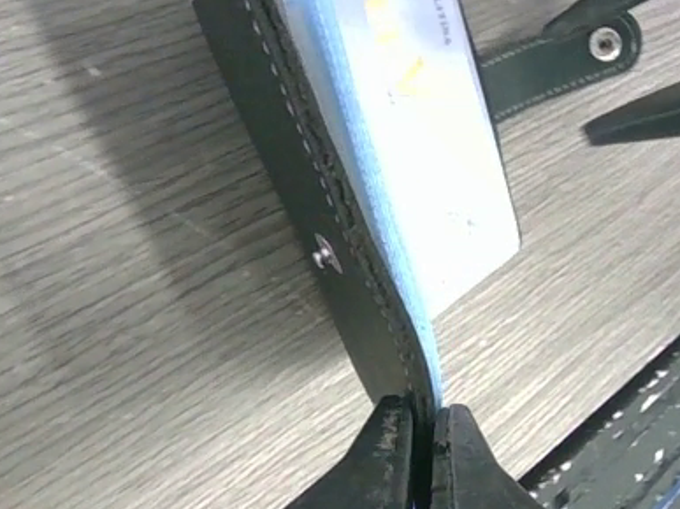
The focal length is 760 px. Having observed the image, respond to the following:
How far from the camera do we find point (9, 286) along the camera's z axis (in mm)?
167

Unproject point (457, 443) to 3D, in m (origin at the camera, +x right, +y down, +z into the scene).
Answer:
(0.018, 0.029, 0.112)

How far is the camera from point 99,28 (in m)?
0.175

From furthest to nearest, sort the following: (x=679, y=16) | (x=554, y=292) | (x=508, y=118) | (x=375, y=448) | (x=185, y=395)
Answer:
(x=679, y=16)
(x=554, y=292)
(x=508, y=118)
(x=185, y=395)
(x=375, y=448)

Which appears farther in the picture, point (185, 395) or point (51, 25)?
point (185, 395)

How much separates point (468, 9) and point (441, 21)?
4.4 cm

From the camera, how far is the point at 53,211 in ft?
0.563

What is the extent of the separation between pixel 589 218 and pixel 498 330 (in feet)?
0.198

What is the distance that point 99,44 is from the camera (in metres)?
0.175

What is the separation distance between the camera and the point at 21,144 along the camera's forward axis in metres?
0.167

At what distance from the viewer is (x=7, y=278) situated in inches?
6.59

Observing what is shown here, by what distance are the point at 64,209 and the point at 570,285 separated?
0.177 m

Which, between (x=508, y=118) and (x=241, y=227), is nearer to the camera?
(x=241, y=227)

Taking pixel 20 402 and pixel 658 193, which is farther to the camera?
pixel 658 193

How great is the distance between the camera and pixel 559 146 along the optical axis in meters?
0.264

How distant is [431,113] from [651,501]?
0.220 meters

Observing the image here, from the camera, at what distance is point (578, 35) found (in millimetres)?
231

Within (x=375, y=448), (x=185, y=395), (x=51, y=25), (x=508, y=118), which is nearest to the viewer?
(x=375, y=448)

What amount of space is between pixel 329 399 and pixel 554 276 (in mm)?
102

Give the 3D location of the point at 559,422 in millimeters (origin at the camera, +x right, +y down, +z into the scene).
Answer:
(84, 64, 277)

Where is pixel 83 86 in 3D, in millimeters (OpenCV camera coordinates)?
(-54, -35, 173)

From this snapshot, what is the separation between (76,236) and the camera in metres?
0.175
